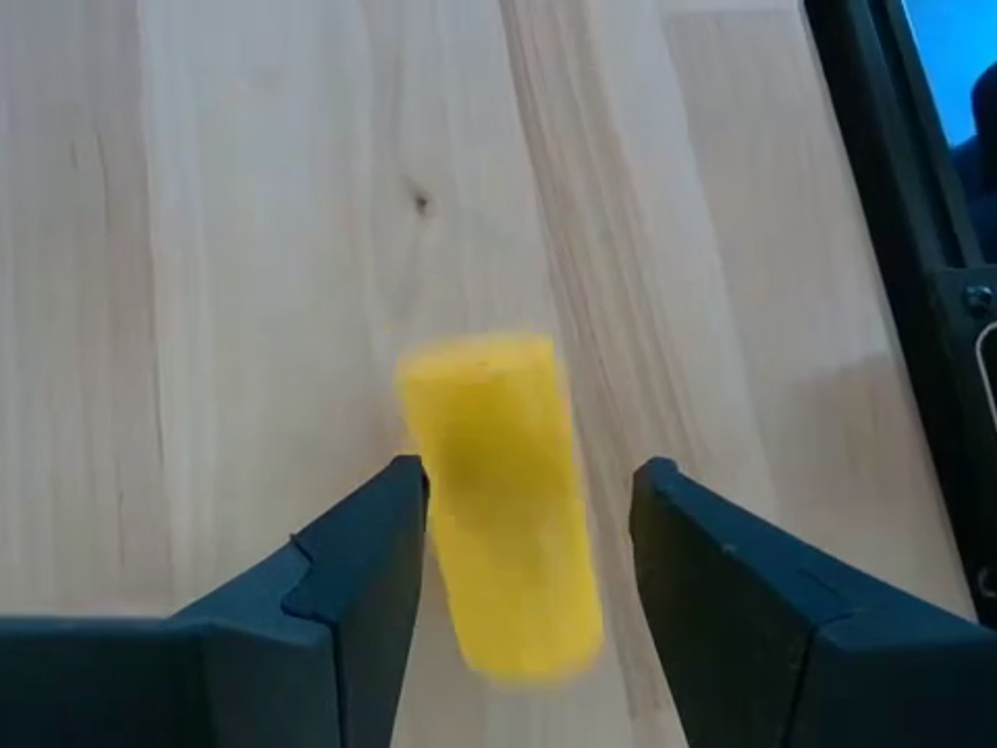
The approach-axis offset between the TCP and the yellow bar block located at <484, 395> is 0.8 in.
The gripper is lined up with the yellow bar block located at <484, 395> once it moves 0.2 in to the left and 0.4 in up.
